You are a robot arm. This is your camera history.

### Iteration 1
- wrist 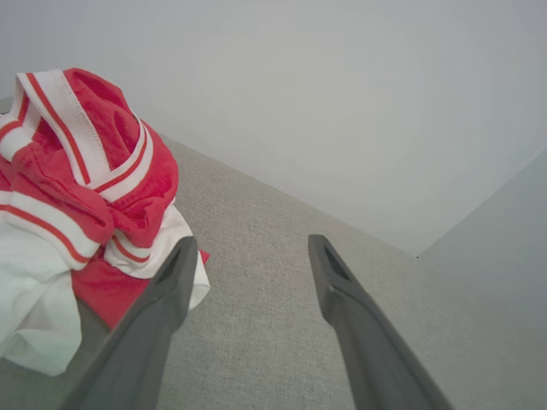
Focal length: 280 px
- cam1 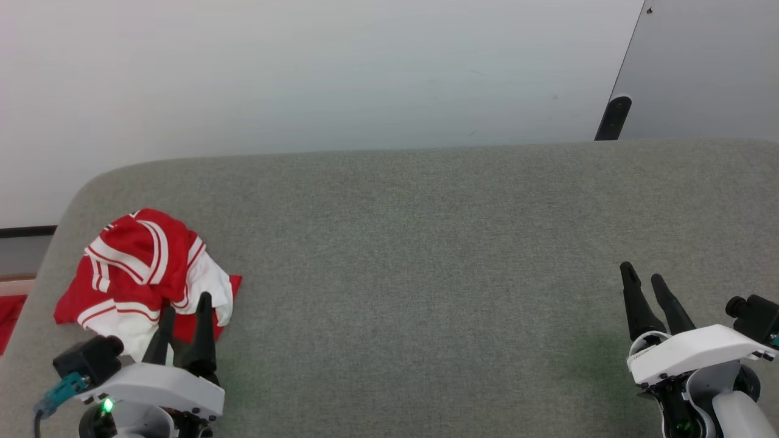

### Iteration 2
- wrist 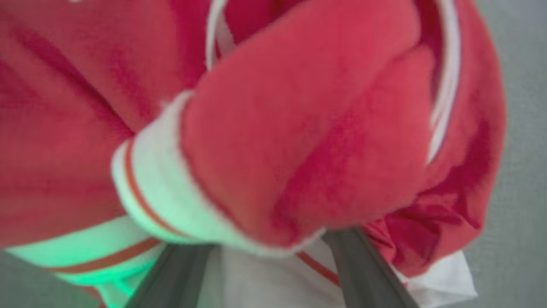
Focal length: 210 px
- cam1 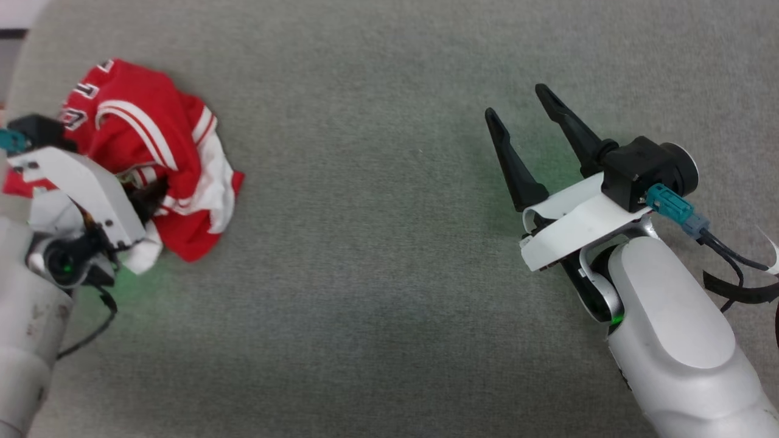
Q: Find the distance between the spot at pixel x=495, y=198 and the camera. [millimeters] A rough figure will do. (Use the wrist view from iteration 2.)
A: About 138 millimetres.
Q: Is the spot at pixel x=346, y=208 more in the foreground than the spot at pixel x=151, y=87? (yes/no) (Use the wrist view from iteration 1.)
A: No.
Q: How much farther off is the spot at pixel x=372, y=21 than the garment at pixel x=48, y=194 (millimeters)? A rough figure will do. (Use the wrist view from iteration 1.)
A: About 323 millimetres.
